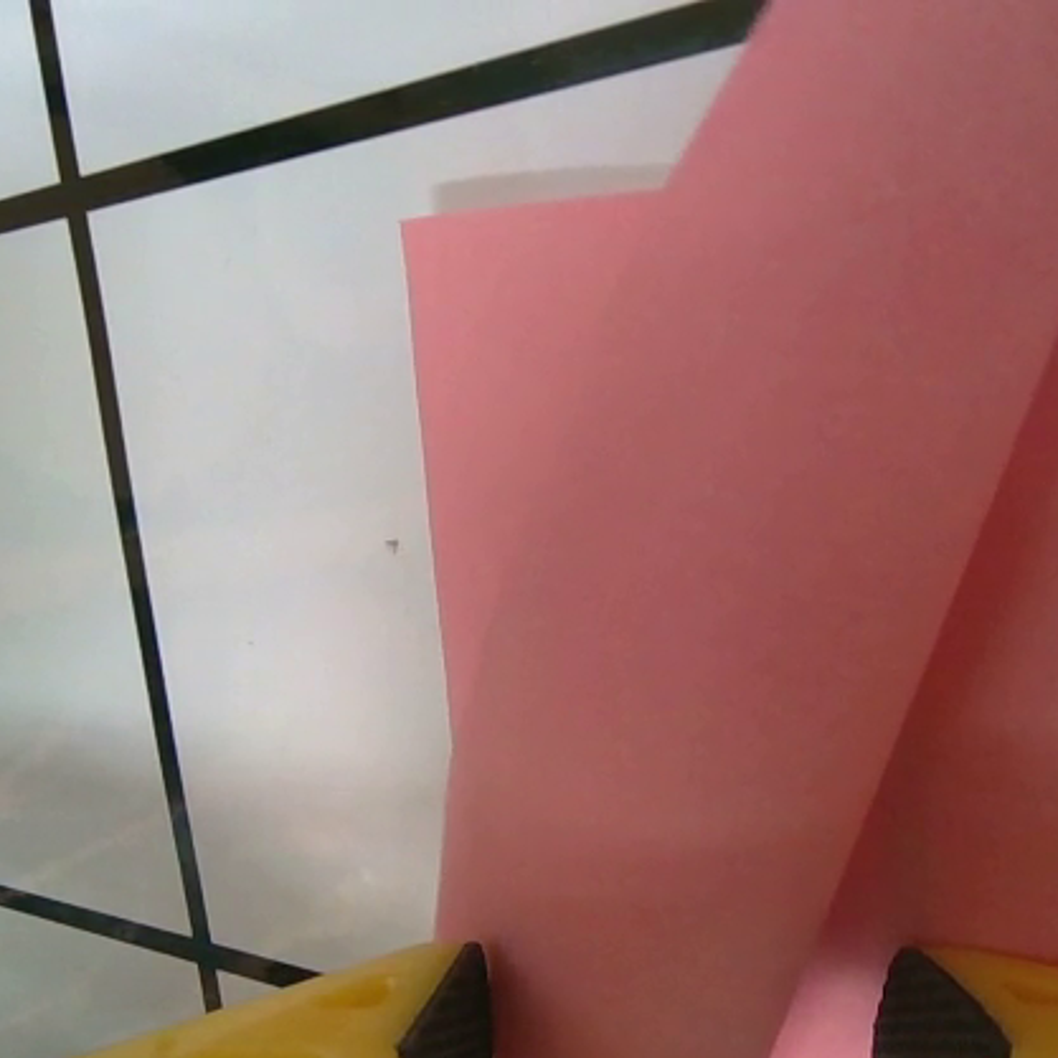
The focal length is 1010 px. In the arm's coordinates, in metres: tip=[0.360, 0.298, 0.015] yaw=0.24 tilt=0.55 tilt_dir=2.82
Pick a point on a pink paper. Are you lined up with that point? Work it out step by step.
Pink paper: pixel (795, 391)
Going straight down, the gripper lands at: (717, 971)
Offset right in the image ~ 0.008 m
Offset up in the image ~ 0.055 m
Image right, in the arm's axes = (cos(yaw), sin(yaw)) = (cos(0.24), sin(0.24)) = (0.971, 0.238)
Image up, in the arm's axes = (-sin(yaw), cos(yaw)) = (-0.238, 0.971)
Move = offset right * image right + offset up * image up = 0.008 * (0.971, 0.238) + 0.055 * (-0.238, 0.971) = (-0.005, 0.055) m
Target = tip + move = (0.360, 0.298) + (-0.005, 0.055) = (0.355, 0.353) m
Distance to move = sqrt((-0.005)**2 + 0.055**2) = 0.055 m
Lined up (within 0.02 m)? 0.055 >= 0.02, so no
